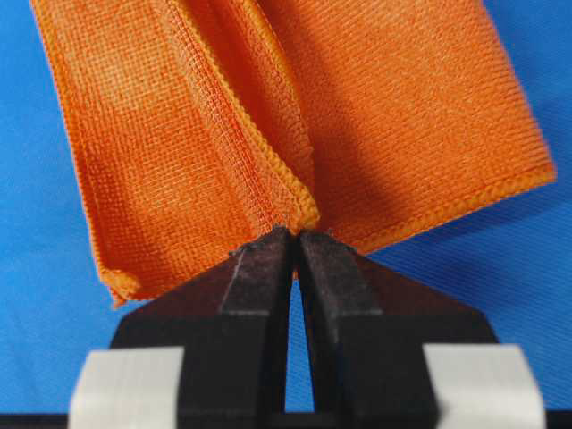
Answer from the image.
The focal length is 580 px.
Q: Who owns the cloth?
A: The photo can't show who owns the cloth.
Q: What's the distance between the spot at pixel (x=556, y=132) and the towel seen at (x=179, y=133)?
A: about 125 millimeters
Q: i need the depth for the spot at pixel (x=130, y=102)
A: about 197 millimeters
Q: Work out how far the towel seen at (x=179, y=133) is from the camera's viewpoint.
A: about 195 millimeters
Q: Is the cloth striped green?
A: No, the cloth is plain orange.
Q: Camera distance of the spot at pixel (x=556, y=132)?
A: about 192 millimeters
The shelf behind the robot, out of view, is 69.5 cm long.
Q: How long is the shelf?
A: The shelf is 69.5 cm long.
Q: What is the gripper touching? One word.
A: Cloth
